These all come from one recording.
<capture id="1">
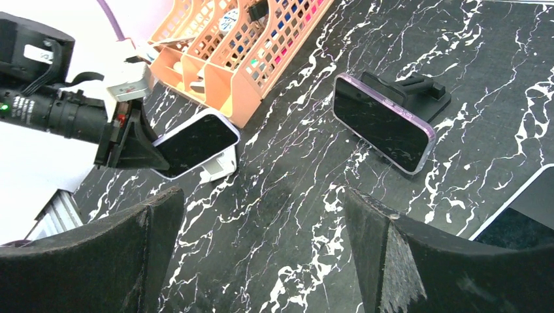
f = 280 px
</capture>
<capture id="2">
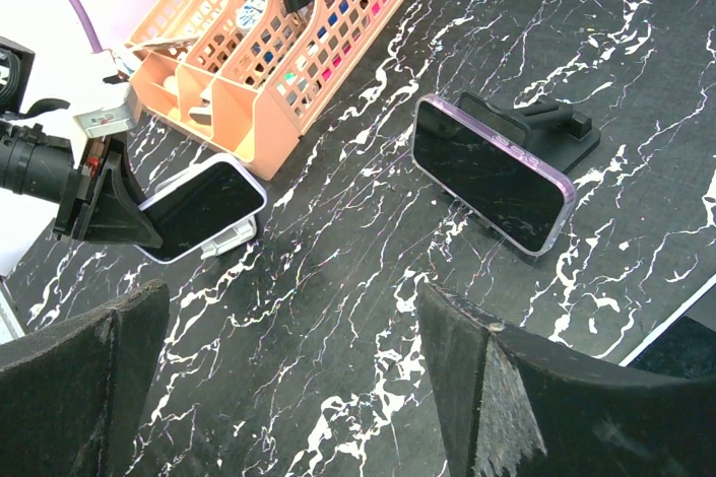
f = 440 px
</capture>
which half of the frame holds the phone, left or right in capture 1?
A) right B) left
A)
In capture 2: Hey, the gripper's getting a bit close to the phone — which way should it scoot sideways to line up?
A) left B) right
B)
